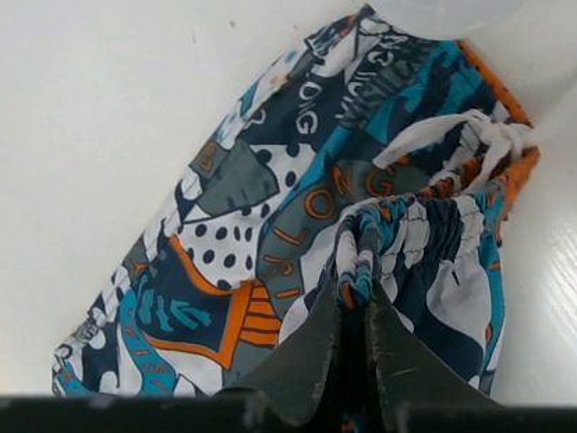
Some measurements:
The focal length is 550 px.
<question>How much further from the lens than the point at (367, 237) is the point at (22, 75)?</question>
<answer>37.6 cm</answer>
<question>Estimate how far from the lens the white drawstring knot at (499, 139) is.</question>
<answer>27.5 cm</answer>
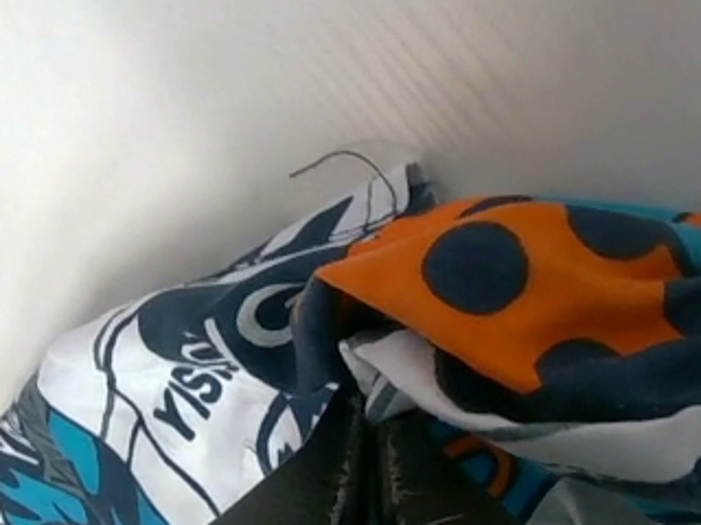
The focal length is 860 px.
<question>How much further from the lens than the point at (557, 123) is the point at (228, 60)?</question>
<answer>4.1 cm</answer>
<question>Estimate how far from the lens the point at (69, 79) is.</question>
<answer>23.0 cm</answer>
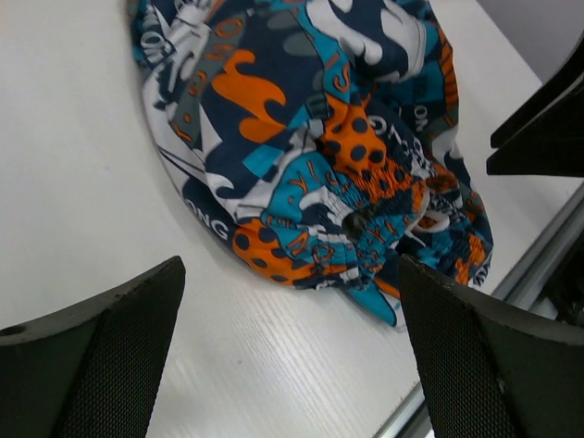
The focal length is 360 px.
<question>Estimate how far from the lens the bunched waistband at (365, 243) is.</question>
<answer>29.6 cm</answer>
